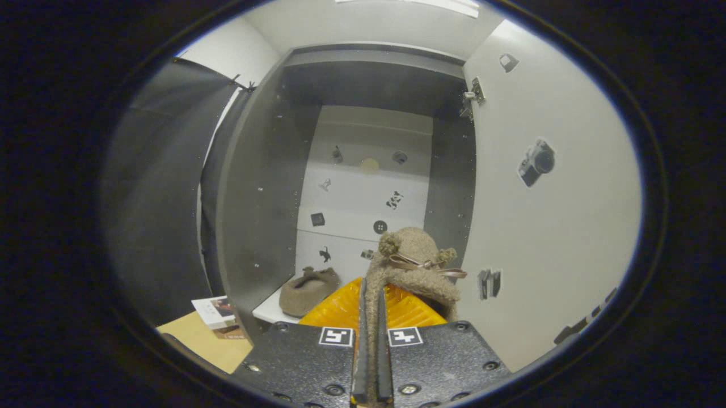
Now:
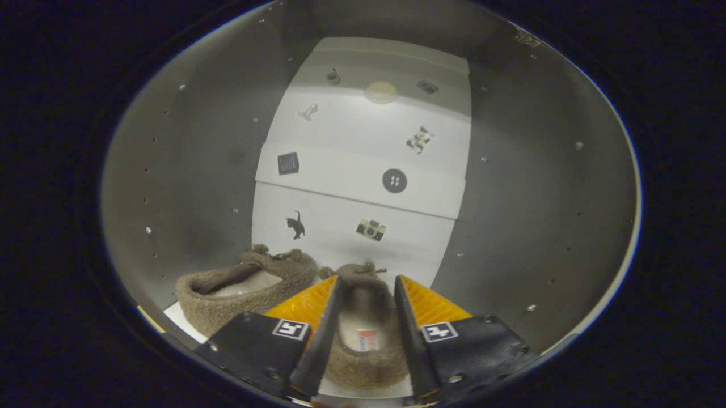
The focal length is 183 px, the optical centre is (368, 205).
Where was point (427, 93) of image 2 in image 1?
[399, 164]
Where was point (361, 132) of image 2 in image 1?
[358, 199]
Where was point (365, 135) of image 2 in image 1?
[361, 201]
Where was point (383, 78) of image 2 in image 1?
[370, 156]
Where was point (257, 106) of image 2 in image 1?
[292, 185]
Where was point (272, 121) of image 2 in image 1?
[302, 190]
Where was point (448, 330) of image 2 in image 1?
on the gripper
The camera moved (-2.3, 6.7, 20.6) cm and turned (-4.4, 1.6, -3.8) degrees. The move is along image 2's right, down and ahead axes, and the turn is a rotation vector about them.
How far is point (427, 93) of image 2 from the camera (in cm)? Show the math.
In image 1: (399, 164)
Lens distortion: too large to triangulate
Depth ≈ 23.4 cm
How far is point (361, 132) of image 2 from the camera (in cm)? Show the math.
In image 1: (358, 199)
Lens distortion: too large to triangulate
Depth ≈ 24.3 cm
